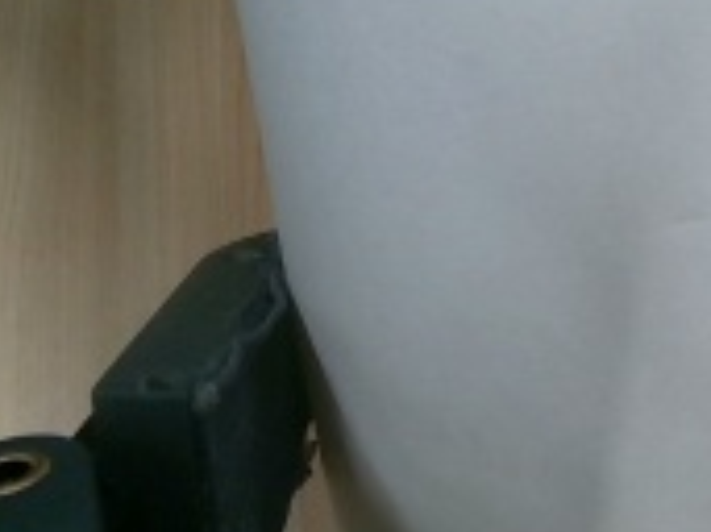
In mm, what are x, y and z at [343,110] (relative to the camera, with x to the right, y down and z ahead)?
(-1, -11, 65)

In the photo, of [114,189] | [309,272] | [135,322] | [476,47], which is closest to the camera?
[476,47]

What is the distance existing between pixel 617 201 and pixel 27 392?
0.646 ft

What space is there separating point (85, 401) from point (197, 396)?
16.4 centimetres

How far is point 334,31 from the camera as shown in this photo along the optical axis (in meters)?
0.063

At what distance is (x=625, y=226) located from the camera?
0.195ft

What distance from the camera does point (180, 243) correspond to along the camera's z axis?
0.814 feet

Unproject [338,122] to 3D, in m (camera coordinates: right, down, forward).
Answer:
(-0.001, -0.010, 0.066)

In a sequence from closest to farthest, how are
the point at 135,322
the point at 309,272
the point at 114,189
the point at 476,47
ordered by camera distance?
the point at 476,47
the point at 309,272
the point at 135,322
the point at 114,189

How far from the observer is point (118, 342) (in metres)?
0.232

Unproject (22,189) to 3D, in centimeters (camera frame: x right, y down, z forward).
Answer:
(-9.2, -2.2, 27.2)

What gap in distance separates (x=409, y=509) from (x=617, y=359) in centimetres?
2.4

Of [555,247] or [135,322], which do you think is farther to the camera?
[135,322]

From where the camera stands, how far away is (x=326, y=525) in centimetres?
19.3

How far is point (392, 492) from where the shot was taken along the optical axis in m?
0.078

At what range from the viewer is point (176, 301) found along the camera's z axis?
0.085m

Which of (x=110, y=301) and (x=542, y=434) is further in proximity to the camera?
(x=110, y=301)

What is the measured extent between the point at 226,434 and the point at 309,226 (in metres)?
0.017

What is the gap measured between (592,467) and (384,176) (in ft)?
0.089

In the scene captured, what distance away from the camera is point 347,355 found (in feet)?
0.249

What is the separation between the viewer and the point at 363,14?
6.0 cm

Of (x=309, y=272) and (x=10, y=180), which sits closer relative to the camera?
(x=309, y=272)
